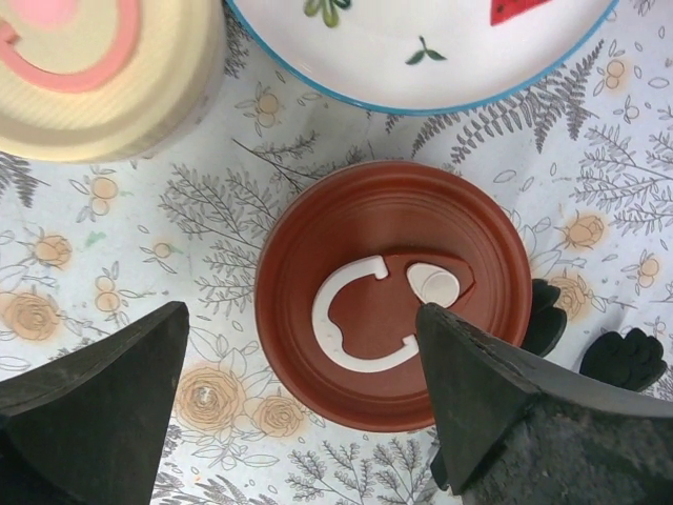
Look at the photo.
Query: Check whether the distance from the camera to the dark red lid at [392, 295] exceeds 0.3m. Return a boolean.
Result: false
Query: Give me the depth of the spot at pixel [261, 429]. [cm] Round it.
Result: 26
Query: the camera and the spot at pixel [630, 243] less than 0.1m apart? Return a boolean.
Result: false
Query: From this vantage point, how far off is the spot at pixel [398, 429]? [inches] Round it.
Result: 8
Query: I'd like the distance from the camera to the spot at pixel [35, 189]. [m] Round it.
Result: 0.22
